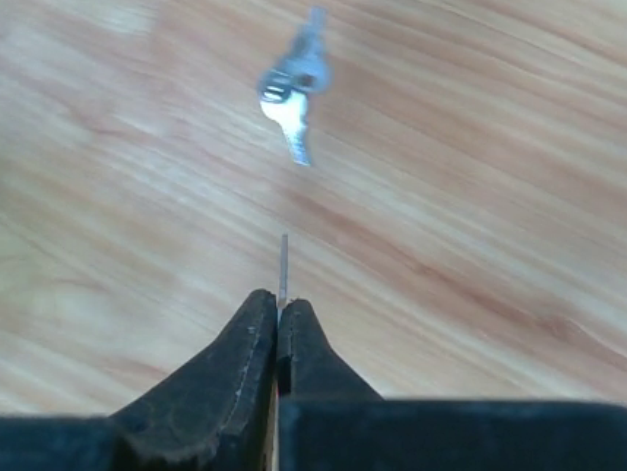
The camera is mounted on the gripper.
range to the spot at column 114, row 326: 268 millimeters
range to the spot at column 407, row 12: 236 millimeters
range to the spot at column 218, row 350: 107 millimeters
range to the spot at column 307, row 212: 250 millimeters
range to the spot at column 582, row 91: 229 millimeters
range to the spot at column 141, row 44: 254 millimeters
